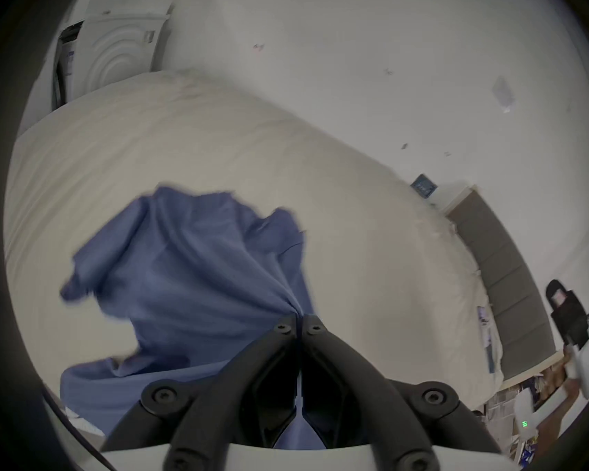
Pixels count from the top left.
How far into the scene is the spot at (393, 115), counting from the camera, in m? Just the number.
0.841
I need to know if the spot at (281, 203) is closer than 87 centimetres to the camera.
Yes
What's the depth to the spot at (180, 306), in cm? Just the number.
17.4
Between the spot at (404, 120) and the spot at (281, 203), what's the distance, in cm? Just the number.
96.4
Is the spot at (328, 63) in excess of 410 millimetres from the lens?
Yes
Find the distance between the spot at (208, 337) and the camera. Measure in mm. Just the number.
170
